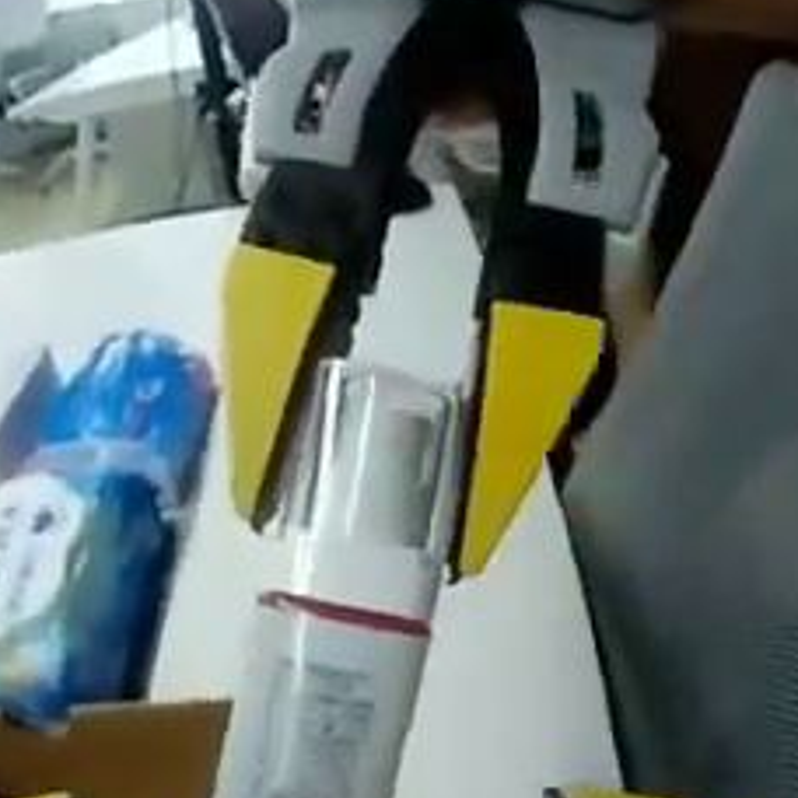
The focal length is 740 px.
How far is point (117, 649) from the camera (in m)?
0.341
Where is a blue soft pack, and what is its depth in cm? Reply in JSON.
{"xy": [47, 628], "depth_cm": 30.9}
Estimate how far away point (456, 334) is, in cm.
55.3
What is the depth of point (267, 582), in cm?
39.4
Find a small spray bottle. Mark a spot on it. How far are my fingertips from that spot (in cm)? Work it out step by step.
Where the fingertips would meet: at (280, 768), depth ~ 12.4 cm
Small spray bottle: at (337, 656), depth ~ 10.5 cm
Forward = object depth - fingertip depth = 10.5 - 12.4 = -1.9 cm
Right of the fingertips ~ 0.9 cm
Down from the fingertips ~ -2.5 cm
Distance = sqrt(forward**2 + right**2 + down**2) = sqrt((-1.9)**2 + 0.9**2 + (-2.5)**2) = 3.3 cm
